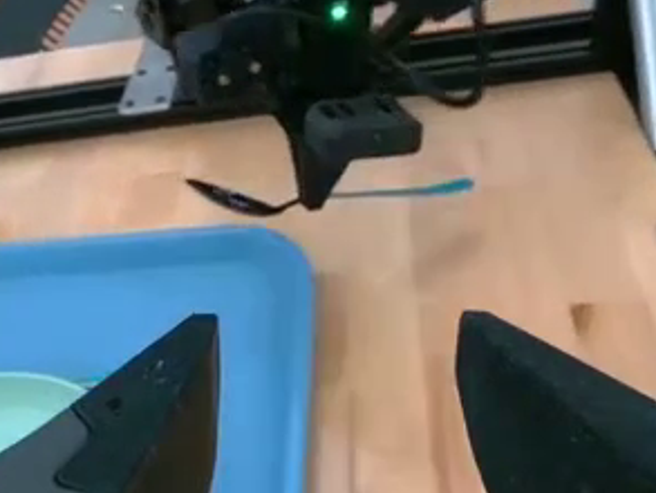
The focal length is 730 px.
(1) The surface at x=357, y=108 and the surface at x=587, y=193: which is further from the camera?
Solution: the surface at x=587, y=193
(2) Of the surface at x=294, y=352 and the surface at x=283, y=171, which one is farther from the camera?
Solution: the surface at x=283, y=171
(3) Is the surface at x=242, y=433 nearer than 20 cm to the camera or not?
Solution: no
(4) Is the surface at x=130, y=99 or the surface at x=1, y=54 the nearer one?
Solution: the surface at x=130, y=99
